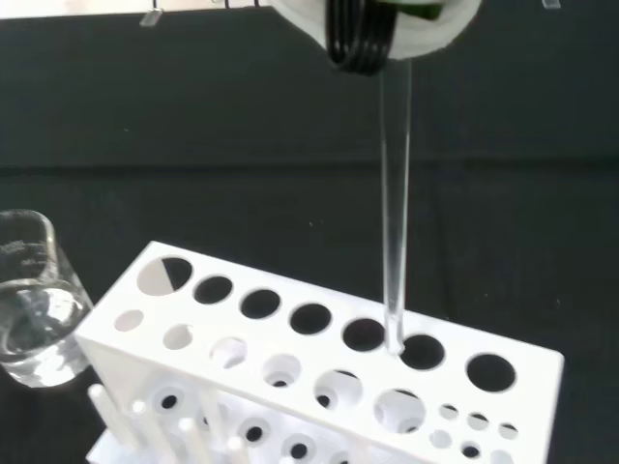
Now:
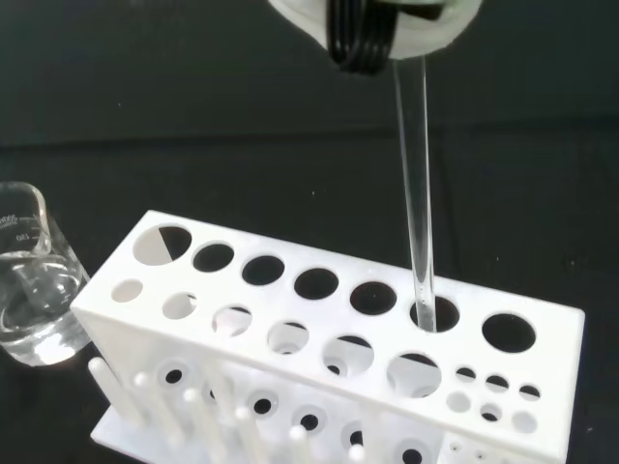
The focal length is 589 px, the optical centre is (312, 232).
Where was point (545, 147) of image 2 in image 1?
[534, 189]
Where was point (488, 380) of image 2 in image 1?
[470, 418]
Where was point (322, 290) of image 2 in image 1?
[316, 325]
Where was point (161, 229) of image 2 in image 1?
[164, 260]
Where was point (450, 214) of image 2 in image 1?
[441, 251]
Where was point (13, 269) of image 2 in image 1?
[17, 293]
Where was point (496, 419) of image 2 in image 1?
[475, 456]
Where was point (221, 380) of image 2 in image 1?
[215, 407]
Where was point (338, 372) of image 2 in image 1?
[327, 405]
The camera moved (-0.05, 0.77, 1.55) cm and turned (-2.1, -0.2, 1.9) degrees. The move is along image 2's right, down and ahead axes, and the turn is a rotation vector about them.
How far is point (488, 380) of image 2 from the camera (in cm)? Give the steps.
Same point in image 1: (470, 418)
Lens distortion: small
Without the rotation = (470, 418) rotated by (2.1, 0.2, -1.9) degrees = (476, 389)
Disparity in x = 476 - 488 = -12 px
Pixels from centre = 476 - 312 = 164 px
Depth = (focal length * move right - pixels from centre * move ahead) / disparity = (589 * (-0.05) - 164 * 1.55) / (-12) = (-29.45 - 254.2) / (-12) = -283.65 / (-12) = 23.6 cm
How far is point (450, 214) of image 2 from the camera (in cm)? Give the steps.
Same point in image 1: (441, 251)
Lens distortion: small
Without the rotation = (441, 251) rotated by (2.1, 0.2, -1.9) degrees = (443, 225)
Disparity in y = 225 - 214 = 11 px
Pixels from centre = 225 - 232 = -7 px
Depth = (focal length * move down - pixels from centre * move ahead) / disparity = (589 * 0.77 - (-7) * 1.55) / 11 = (453.53 - (-10.85)) / 11 = 464.38 / 11 = 42.2 cm
